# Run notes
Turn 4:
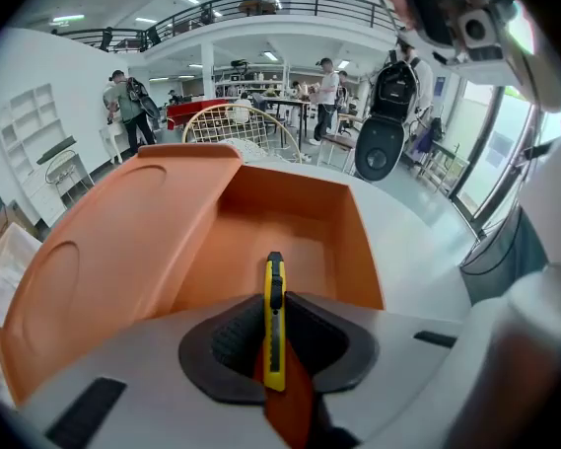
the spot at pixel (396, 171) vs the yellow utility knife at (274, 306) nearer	The yellow utility knife at (274, 306).
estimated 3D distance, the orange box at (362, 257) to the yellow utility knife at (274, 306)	2.8 inches.
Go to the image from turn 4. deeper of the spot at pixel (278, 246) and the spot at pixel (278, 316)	The spot at pixel (278, 246).
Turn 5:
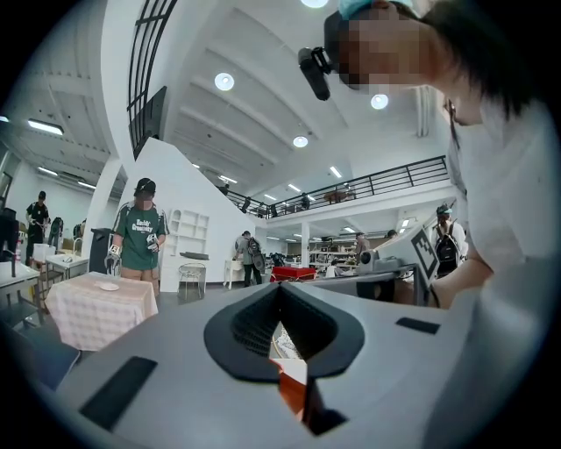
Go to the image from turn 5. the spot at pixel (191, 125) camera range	148.8 inches.
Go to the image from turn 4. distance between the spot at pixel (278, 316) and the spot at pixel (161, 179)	5.5 inches.
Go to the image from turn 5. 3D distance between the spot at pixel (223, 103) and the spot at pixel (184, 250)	184.8 inches.
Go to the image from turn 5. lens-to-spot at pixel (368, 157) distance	150.8 inches.
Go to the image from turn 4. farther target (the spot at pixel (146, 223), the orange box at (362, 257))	The orange box at (362, 257).
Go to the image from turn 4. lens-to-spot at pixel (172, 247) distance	2.6 inches.
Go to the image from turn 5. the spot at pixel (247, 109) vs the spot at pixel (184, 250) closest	The spot at pixel (184, 250).
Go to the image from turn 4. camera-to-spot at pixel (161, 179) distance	3.9 inches.
